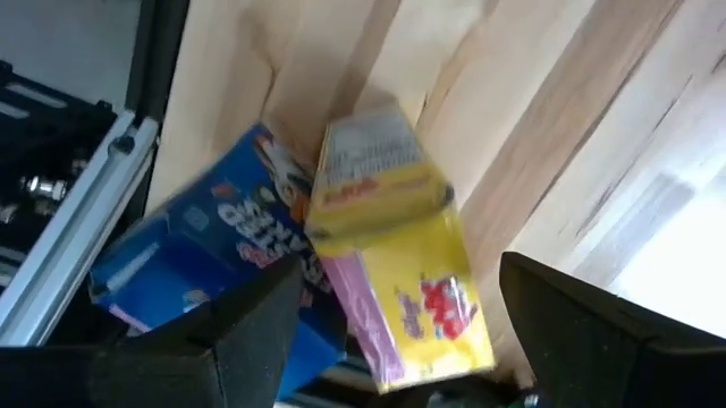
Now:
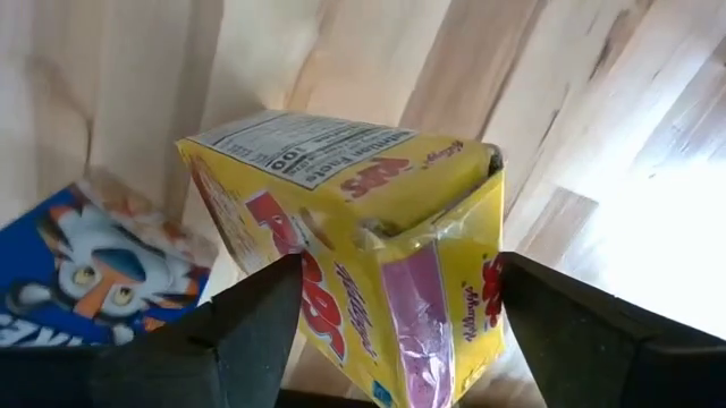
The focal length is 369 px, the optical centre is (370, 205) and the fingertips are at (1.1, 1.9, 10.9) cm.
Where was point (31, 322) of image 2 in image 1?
[271, 214]
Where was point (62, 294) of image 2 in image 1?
[280, 200]
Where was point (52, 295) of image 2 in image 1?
[276, 199]
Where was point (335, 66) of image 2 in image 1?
[489, 43]
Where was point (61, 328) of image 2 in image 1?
[286, 225]
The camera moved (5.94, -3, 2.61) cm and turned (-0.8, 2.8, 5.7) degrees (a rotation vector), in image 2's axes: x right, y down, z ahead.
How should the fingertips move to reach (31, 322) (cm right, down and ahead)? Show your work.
In image 1: (271, 214)
Lens distortion: small
Corrected for the turn = (271, 214) rotated by (0.8, -2.8, -5.7) degrees = (253, 220)
Parallax in x = 253 - 31 = 222 px
Pixels from centre = 253 - 370 = -117 px
Depth = (focal length * move right - pixels from centre * move ahead) / parallax = (369 * 5.94 - (-117) * 2.61) / 222 = (2191.86 - (-305.37)) / 222 = 2497.23 / 222 = 11.2 cm
Right of the camera = (x - centre x) * depth / focal length = (31 - 370) * 11.2 / 369 = -10.3 cm
Down from the camera = (y - centre y) * depth / focal length = (322 - 205) * 11.2 / 369 = 3.6 cm
From the fingertips = (right, down, depth) - fingertips = (-10.3, 3.6, 11.2) - (1.1, 1.9, 10.9) = (-11.4, 1.7, 0.3) cm
If I closed now, would that point be between the fingertips? no
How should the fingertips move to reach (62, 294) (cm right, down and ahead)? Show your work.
In image 1: (280, 200)
Lens distortion: small
Corrected for the turn = (280, 200) rotated by (0.8, -2.8, -5.7) degrees = (260, 205)
Parallax in x = 260 - 62 = 198 px
Pixels from centre = 260 - 370 = -110 px
Depth = (focal length * move right - pixels from centre * move ahead) / parallax = (369 * 5.94 - (-110) * 2.61) / 198 = (2191.86 - (-287.1)) / 198 = 2478.96 / 198 = 12.5 cm
Right of the camera ~ -10.6 cm
Down from the camera ~ 3.1 cm
From the fingertips = (right, down, depth) - fingertips = (-10.6, 3.1, 12.5) - (1.1, 1.9, 10.9) = (-11.7, 1.2, 1.6) cm
If I closed now, would that point be between the fingertips? no
